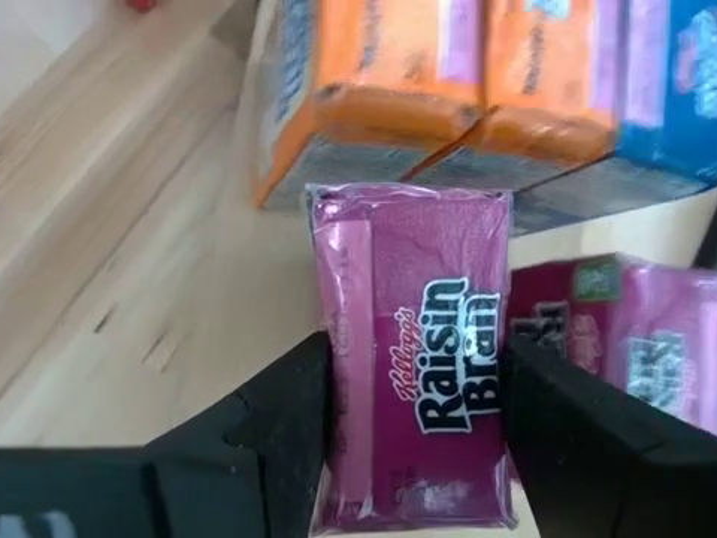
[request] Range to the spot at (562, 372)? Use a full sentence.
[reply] The range from the camera to the spot at (562, 372) is 3.2 inches.
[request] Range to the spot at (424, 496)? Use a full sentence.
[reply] The range from the camera to the spot at (424, 496) is 3.7 inches.
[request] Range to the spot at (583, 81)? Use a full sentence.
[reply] The range from the camera to the spot at (583, 81) is 5.0 inches.
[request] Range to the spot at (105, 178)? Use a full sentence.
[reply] The range from the camera to the spot at (105, 178) is 9.4 inches.
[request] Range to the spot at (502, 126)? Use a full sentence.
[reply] The range from the camera to the spot at (502, 126) is 4.8 inches.
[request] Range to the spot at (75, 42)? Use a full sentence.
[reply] The range from the camera to the spot at (75, 42) is 9.5 inches.
